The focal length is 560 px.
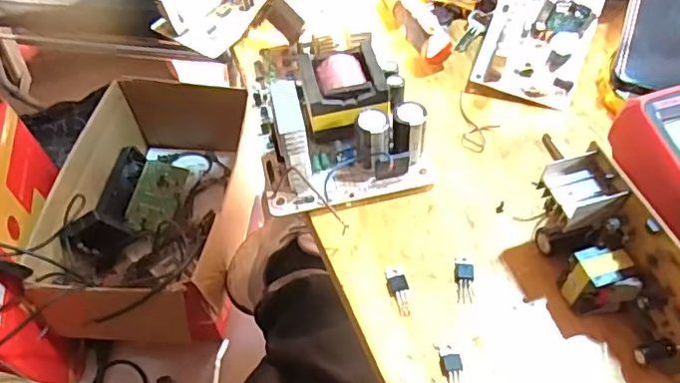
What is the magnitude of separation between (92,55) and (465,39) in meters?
1.103

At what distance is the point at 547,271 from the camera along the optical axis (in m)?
0.324

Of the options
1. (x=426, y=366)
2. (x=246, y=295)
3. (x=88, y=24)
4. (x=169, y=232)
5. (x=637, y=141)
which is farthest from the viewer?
(x=88, y=24)

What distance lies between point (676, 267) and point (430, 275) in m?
0.125

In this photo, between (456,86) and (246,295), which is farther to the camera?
(246,295)

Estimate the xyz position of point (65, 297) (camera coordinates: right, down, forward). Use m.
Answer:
(-0.350, 0.135, 0.714)

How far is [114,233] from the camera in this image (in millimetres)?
916

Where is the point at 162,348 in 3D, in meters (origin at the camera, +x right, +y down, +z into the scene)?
(-0.279, 0.246, 0.878)

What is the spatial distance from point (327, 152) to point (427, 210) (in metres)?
0.077

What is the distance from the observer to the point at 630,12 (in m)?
0.402

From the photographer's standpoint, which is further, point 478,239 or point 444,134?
point 444,134

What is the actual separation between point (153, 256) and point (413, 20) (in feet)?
2.150

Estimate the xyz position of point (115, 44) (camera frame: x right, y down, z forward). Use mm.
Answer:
(-528, -345, 1317)

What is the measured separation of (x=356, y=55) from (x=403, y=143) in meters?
0.069

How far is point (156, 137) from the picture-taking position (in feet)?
3.484

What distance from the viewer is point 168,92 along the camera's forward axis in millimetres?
1038

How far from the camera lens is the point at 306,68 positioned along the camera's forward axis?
36.9cm

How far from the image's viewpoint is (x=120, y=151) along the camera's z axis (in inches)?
38.96

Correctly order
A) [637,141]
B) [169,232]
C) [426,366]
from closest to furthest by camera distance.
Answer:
[426,366] → [637,141] → [169,232]

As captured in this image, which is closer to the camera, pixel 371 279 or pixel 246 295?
pixel 371 279

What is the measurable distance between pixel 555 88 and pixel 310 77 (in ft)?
0.575

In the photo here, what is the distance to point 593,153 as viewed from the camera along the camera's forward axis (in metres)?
0.302

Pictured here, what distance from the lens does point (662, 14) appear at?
39.4 cm
